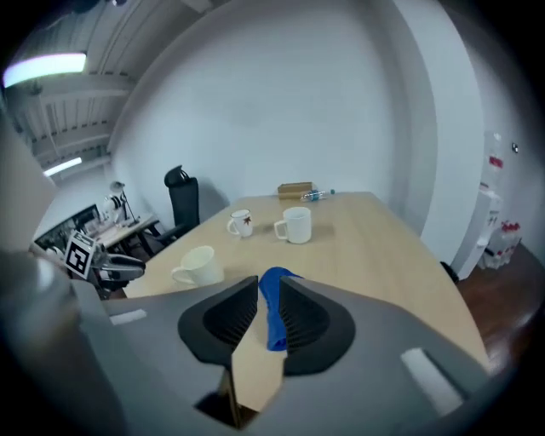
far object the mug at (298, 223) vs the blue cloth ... mug
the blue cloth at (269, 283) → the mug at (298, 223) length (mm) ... 184
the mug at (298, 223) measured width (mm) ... 111
